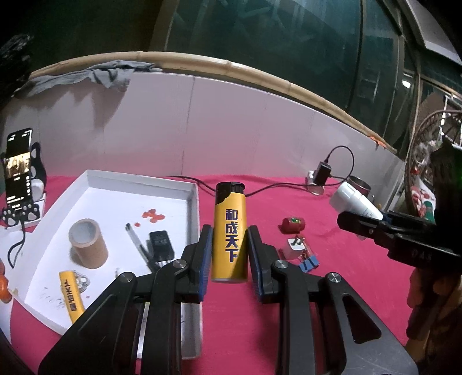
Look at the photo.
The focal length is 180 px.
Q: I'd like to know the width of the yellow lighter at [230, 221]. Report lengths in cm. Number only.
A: 2.1
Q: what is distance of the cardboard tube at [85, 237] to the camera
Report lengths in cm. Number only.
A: 16.6
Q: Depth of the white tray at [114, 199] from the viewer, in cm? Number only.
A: 30.0
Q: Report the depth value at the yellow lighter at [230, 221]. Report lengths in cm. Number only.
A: 11.9
